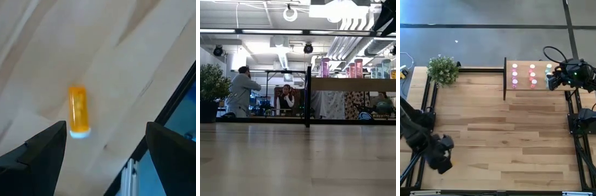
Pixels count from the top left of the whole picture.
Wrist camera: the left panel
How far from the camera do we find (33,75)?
0.22m

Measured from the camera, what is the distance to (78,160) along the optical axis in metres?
0.28

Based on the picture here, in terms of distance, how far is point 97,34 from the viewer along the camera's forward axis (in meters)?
0.23

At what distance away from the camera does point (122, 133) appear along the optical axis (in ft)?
0.94

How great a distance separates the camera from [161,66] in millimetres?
271

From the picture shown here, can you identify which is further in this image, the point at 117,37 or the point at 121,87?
the point at 121,87

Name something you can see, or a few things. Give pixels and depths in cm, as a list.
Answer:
- white cap (80, 134): 23.3 cm

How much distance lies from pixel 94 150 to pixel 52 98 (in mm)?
108

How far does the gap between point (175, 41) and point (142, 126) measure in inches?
5.57

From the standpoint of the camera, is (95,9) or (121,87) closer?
(95,9)

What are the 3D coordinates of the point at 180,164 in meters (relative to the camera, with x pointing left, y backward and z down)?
(-0.034, -0.074, 0.028)

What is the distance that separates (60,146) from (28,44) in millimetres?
163

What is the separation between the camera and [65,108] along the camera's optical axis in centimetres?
24.7

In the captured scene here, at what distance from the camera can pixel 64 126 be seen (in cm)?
9.9

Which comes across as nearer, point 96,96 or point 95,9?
point 95,9

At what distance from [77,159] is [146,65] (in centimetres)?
18.0

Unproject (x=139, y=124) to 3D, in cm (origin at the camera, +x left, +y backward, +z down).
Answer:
(-6.7, -29.1, 4.4)

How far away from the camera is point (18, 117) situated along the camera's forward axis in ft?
0.76
